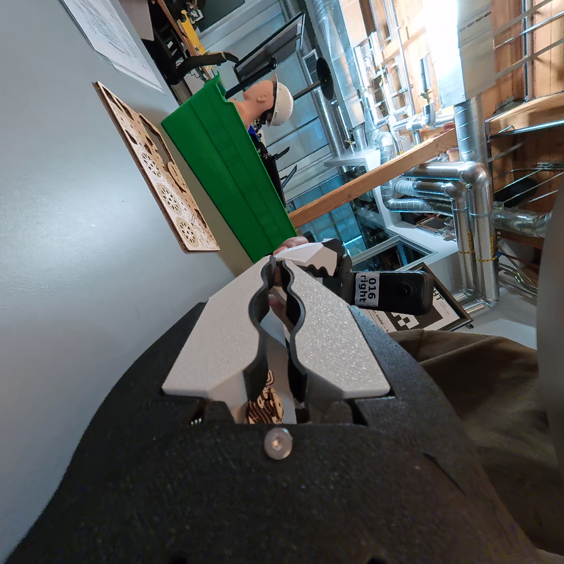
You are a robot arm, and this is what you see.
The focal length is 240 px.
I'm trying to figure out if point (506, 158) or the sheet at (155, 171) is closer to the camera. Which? the sheet at (155, 171)
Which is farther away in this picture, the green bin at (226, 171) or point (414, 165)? point (414, 165)
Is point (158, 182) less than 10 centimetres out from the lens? no
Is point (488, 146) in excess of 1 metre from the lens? yes
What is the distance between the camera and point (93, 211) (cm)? 13.8 centimetres
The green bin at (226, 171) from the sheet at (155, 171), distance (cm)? 15.2 centimetres
